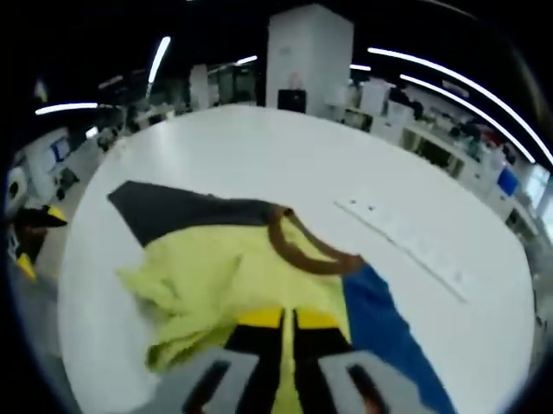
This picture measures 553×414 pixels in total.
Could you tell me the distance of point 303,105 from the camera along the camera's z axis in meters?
2.094

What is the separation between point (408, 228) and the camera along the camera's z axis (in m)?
0.266

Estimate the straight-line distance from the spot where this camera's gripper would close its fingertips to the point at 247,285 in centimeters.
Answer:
7.6

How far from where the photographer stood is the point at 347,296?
174 mm

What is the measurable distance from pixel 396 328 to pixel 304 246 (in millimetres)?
150

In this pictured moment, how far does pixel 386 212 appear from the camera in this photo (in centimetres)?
29.3

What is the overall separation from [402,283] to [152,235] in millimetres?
361

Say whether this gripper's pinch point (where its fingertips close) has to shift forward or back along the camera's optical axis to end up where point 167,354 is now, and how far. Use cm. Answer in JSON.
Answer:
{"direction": "back", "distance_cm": 1.9}

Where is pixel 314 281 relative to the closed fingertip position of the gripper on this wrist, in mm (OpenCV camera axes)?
(21, 9, 61)

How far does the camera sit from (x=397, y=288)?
185mm

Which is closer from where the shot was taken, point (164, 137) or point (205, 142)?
point (205, 142)

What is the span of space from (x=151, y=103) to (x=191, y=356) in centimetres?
556.7

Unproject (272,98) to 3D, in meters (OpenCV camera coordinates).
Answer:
(-0.192, -1.999, 2.416)

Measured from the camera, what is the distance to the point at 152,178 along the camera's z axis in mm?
358

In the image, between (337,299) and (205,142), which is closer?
(337,299)

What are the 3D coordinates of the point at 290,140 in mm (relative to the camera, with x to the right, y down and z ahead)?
(20, -271, 550)

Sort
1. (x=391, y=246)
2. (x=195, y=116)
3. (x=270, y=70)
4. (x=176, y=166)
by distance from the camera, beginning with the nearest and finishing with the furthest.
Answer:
(x=391, y=246) < (x=176, y=166) < (x=195, y=116) < (x=270, y=70)

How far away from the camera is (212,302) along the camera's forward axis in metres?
0.152

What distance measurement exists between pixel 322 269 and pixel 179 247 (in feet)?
0.601

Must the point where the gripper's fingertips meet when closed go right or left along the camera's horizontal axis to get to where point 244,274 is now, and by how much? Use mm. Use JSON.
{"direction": "left", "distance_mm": 56}

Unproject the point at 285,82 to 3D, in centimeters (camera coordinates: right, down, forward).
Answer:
(1.5, -208.4, 209.3)

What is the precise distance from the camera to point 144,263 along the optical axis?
0.623 ft

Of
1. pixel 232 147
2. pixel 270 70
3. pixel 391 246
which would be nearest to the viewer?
pixel 391 246

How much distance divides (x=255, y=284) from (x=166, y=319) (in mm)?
110

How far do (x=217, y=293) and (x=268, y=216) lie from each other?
0.435ft

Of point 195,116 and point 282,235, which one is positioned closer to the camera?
point 282,235

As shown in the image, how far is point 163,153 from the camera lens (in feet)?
1.611
